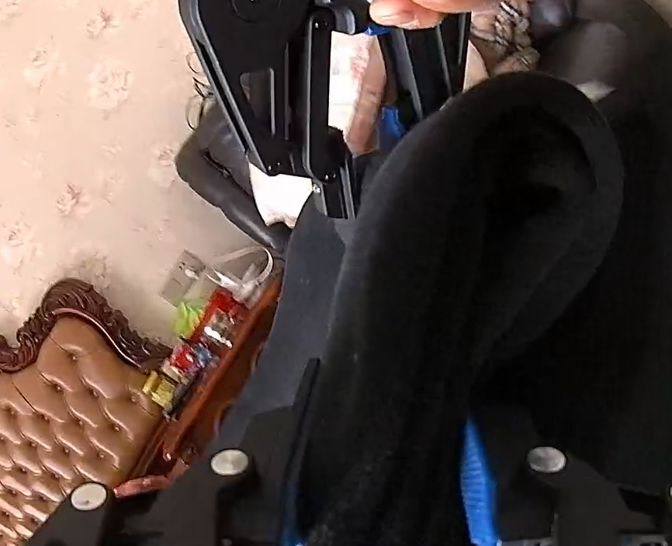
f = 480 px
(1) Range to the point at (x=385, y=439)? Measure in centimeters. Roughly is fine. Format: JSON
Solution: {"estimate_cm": 8}
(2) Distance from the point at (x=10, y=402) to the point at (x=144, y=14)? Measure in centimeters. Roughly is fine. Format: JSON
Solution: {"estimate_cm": 136}
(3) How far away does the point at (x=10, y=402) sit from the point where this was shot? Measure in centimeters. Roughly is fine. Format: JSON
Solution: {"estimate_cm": 133}
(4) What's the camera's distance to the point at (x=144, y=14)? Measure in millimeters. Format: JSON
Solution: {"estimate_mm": 1360}
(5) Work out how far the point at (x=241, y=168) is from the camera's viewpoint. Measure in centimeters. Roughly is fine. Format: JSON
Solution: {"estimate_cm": 122}
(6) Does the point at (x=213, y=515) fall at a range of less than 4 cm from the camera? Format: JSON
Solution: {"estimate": false}
